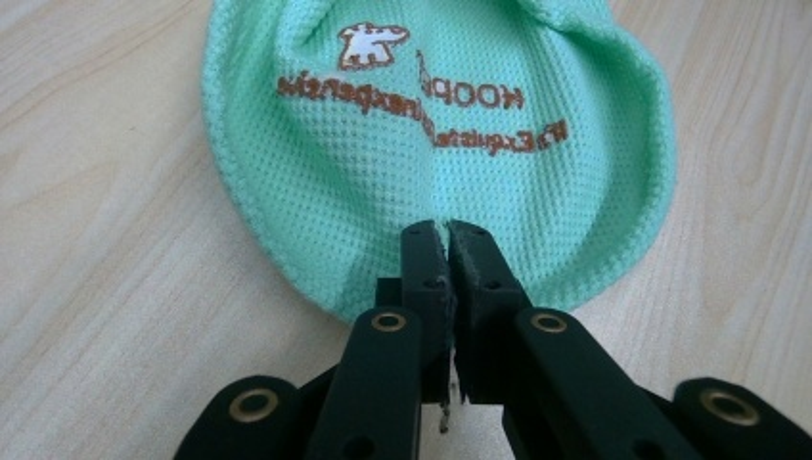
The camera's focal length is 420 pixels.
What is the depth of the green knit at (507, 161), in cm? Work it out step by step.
True size ≈ 12.0 cm
Edge pixels: (217, 161), (675, 161)
Size in the image = 675 − 217 = 458 px
Depth = focal length × true size ÷ size in the image = 420 × 12.0 ÷ 458 = 11.0 cm
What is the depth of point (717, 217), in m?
0.14
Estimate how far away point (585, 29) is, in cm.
12.6
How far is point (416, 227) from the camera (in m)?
0.10
